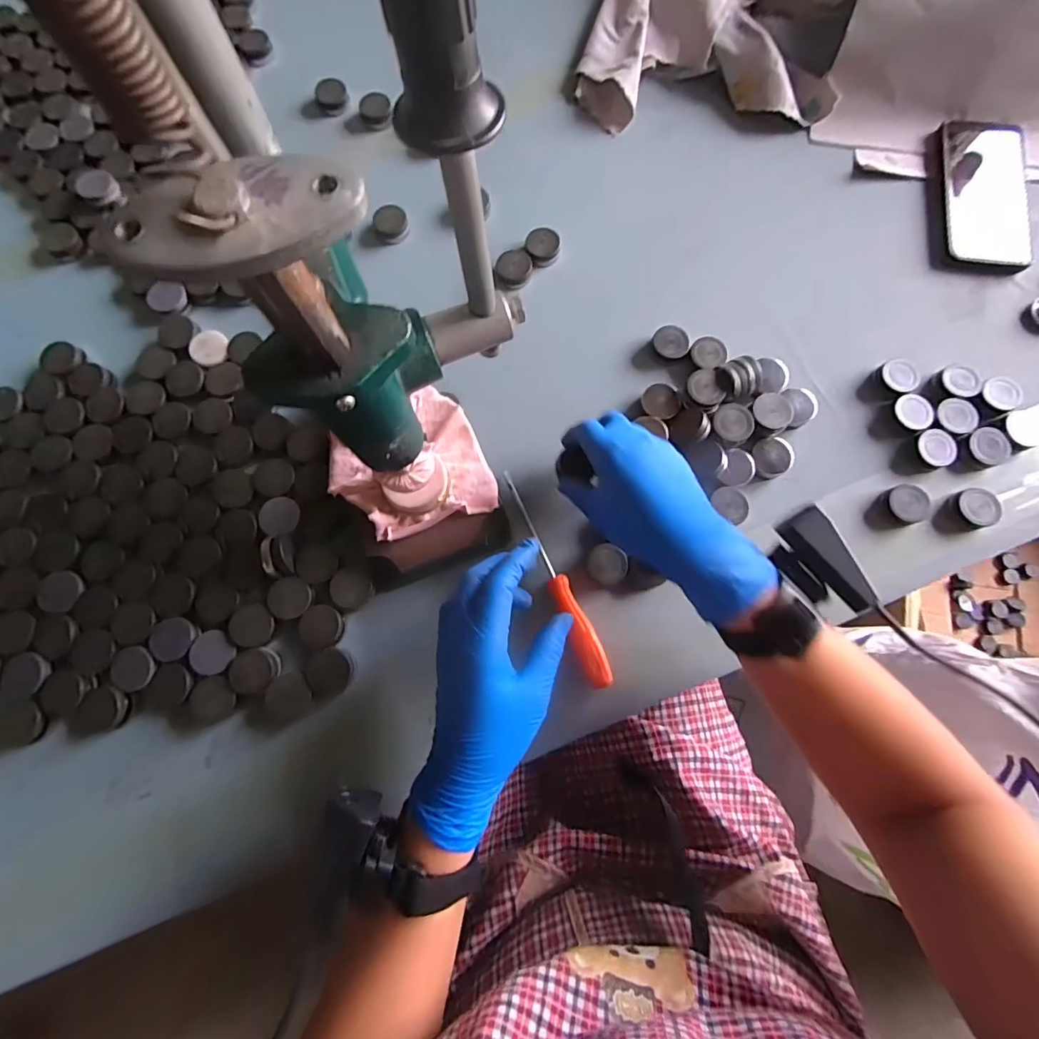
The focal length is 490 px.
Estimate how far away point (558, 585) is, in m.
0.384
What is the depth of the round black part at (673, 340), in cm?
44.2
